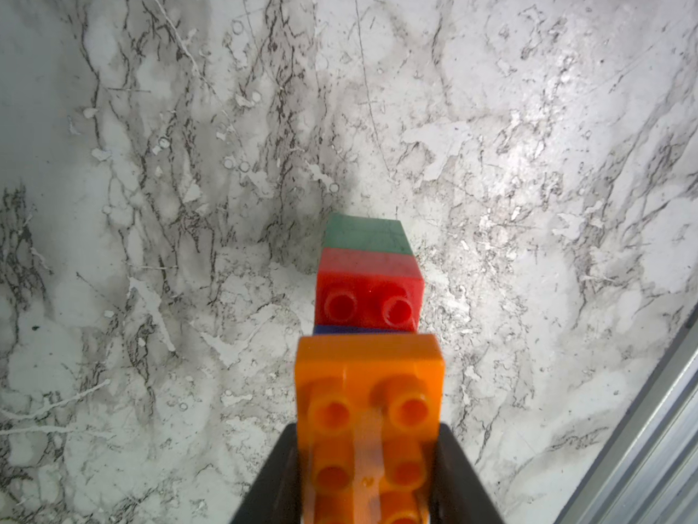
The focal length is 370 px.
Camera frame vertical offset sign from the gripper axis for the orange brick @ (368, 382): Up
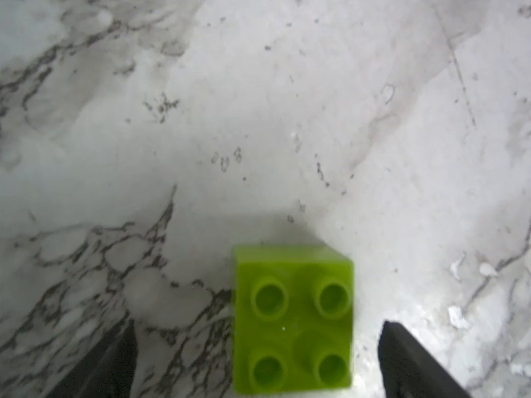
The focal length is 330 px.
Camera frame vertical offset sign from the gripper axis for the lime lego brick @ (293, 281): Up
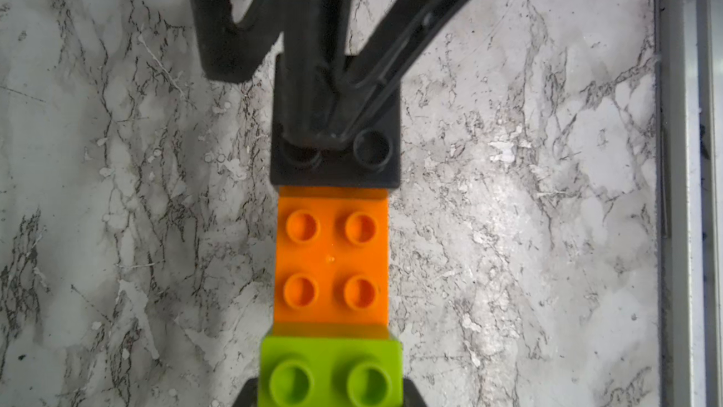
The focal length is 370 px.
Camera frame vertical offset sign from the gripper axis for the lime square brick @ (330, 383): Up
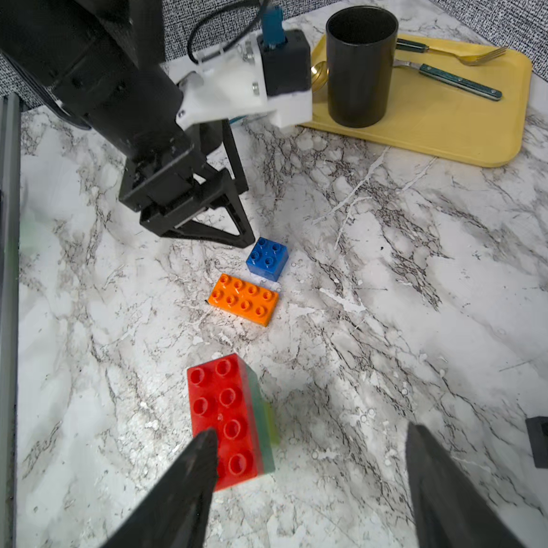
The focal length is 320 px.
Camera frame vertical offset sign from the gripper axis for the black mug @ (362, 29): Up
